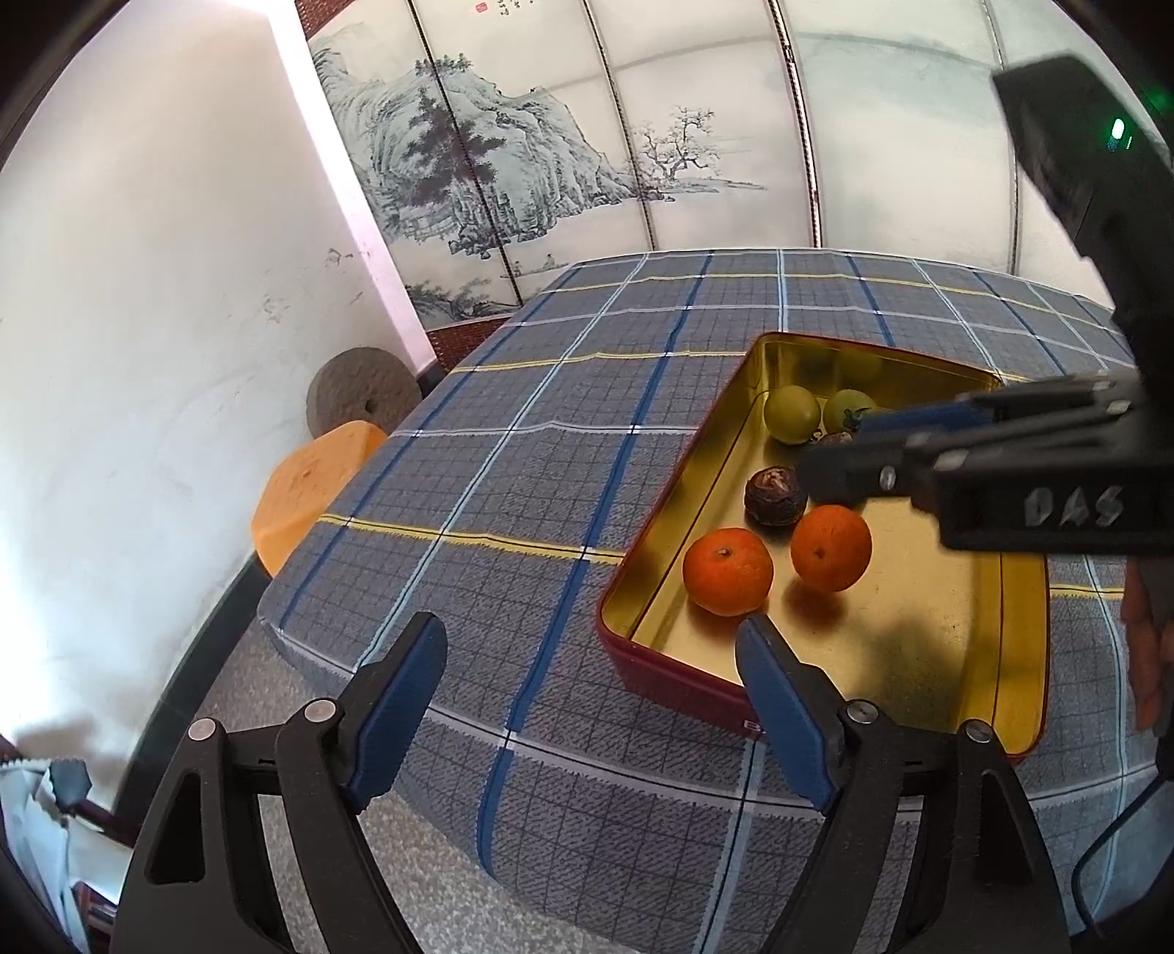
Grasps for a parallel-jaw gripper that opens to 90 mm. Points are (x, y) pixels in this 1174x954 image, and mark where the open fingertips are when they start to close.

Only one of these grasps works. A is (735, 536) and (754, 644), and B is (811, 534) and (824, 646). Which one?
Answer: A

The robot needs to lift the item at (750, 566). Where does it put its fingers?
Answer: [[692, 654], [760, 530]]

